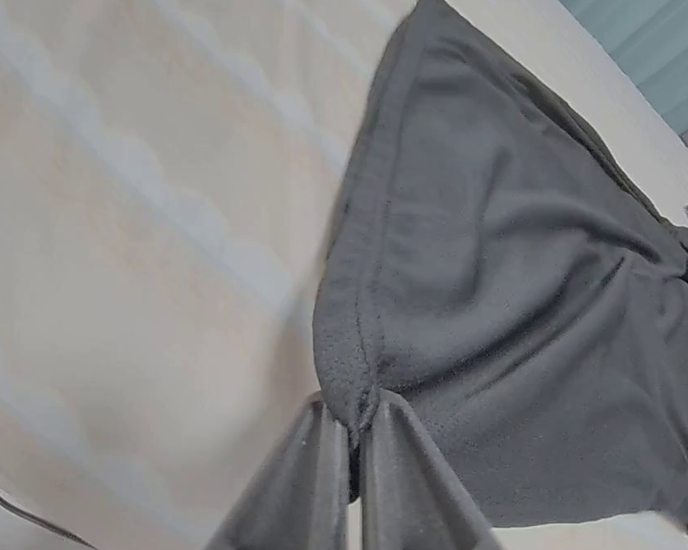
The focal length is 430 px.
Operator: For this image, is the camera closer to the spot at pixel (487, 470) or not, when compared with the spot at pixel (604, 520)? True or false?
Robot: True
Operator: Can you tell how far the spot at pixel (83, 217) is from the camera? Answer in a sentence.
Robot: The camera is 0.111 m from the spot at pixel (83, 217).
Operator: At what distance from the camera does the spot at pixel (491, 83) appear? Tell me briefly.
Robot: 0.293 m or so.
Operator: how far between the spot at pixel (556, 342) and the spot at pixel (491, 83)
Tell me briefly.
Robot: Around 0.205 m, point to point.
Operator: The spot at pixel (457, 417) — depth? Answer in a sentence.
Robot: The camera is 0.153 m from the spot at pixel (457, 417).
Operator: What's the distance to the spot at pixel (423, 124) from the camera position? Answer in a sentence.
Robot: It's about 0.212 m away.
